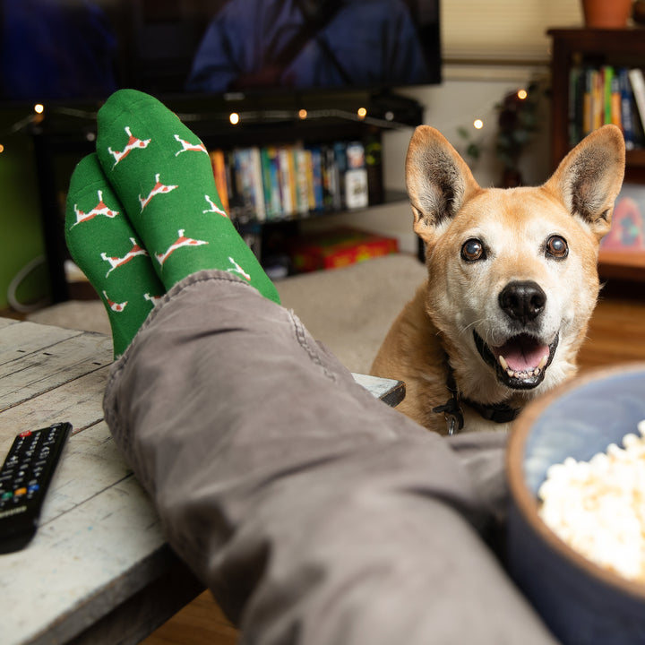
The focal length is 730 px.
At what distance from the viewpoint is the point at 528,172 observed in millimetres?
3479

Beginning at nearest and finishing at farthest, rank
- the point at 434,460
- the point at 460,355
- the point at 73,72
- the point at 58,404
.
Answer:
the point at 434,460, the point at 58,404, the point at 460,355, the point at 73,72

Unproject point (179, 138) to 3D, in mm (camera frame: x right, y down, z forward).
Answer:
(-222, -287, 1134)

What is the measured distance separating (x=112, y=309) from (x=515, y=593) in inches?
29.2

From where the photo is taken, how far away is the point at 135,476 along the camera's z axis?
0.74m

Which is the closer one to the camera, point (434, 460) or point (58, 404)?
point (434, 460)

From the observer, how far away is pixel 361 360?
2250 millimetres

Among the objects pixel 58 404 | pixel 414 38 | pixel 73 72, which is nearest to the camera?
pixel 58 404

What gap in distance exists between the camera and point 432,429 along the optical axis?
4.18 feet

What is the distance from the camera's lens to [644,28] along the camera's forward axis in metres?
2.70

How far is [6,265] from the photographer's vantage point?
2988 mm

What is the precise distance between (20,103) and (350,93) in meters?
1.77

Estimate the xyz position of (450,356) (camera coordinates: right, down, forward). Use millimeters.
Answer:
(220, 59, 1256)

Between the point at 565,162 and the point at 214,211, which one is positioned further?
the point at 565,162

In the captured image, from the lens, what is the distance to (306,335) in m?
0.77

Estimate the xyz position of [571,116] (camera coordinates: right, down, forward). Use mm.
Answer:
(1015, -840, 2963)

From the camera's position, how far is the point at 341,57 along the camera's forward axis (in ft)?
10.3

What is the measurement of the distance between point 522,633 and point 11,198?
2963 millimetres

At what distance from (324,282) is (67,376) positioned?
6.93 feet

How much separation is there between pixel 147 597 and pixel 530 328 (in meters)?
0.70

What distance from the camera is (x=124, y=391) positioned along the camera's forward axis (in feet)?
2.37

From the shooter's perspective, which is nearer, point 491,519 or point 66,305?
point 491,519

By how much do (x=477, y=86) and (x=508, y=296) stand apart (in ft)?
8.86
